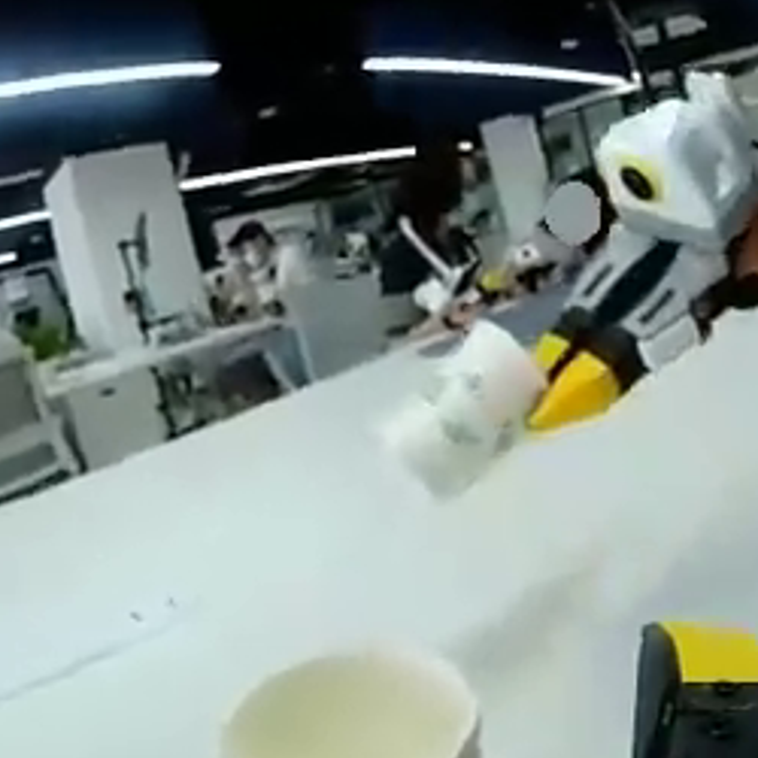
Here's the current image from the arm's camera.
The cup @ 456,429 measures five centimetres across.
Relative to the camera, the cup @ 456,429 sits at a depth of thirty-one centimetres.
